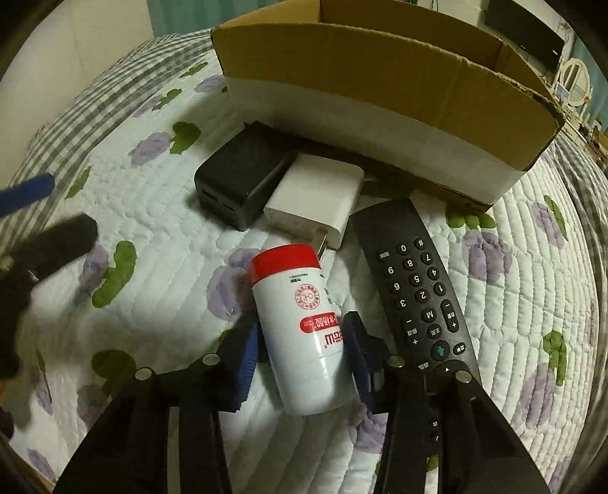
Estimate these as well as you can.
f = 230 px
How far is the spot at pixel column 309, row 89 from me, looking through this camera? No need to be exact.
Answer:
approx. 113 millimeters
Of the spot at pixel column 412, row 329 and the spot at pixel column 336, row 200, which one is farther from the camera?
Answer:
the spot at pixel column 336, row 200
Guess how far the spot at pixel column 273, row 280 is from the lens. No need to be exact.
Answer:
approx. 103 millimeters
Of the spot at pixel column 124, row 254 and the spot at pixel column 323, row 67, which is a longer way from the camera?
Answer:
the spot at pixel column 124, row 254
